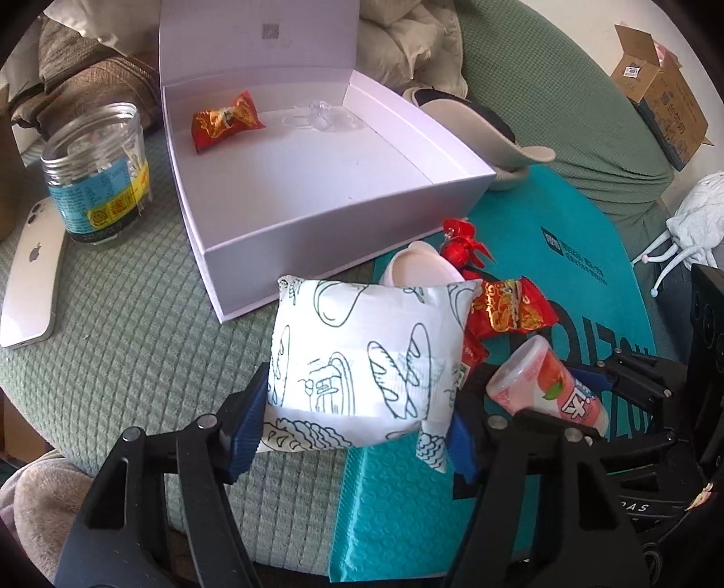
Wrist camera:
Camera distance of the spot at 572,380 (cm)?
I'd estimate 12.1 cm.
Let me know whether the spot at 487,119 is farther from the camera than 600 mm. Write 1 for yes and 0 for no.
0
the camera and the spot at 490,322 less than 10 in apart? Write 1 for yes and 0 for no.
1
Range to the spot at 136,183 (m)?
About 0.131 m from the camera.
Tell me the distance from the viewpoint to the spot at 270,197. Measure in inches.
Maybe 7.5 in.
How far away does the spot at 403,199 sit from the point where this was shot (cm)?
About 14.8 cm.
